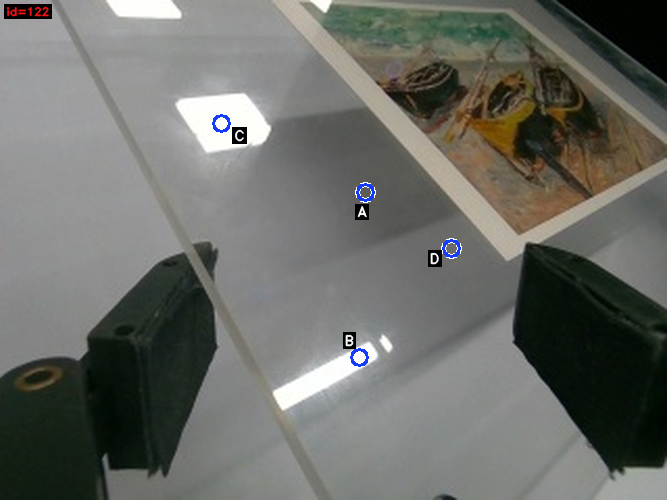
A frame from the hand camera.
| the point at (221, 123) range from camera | 20.6 cm |
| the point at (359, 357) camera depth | 16.3 cm |
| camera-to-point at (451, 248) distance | 21.6 cm |
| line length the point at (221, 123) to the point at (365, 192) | 7.4 cm |
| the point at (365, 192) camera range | 21.6 cm |
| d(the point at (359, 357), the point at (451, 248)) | 8.0 cm |
